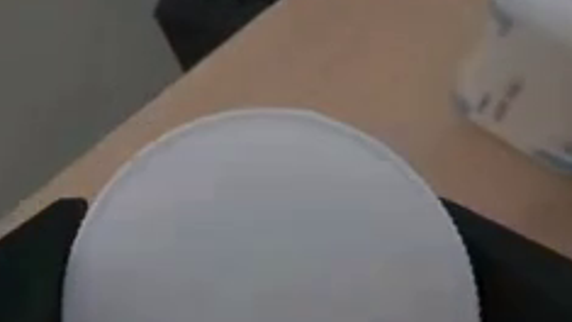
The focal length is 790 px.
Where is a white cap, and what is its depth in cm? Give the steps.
Location: (268, 296)
Endpoints: (64, 319), (478, 319)
Apparent size = 478 - 64 = 414 px
Real size ≈ 4.4 cm
Distance = focal length × real size / apparent size = 790 × 4.4 / 414 = 8.4 cm
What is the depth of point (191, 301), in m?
0.09
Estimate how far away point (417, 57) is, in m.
0.19
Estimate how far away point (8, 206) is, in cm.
125.0
